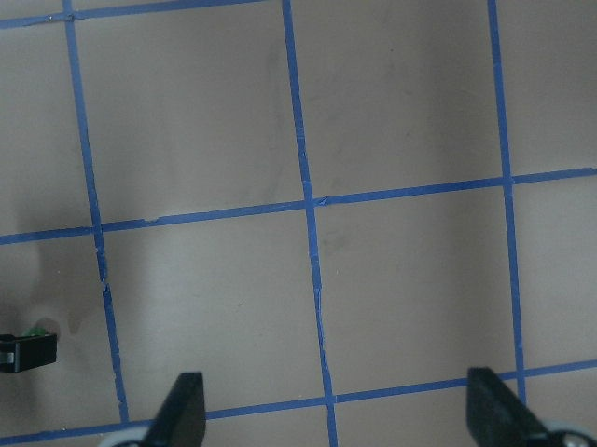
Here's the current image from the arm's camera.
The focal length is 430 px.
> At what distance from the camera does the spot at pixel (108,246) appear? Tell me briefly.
495 mm.
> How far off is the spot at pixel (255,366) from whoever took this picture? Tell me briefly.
About 513 mm.
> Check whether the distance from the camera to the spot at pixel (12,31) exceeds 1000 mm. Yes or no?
No
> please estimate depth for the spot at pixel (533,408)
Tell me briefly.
532 mm from the camera.
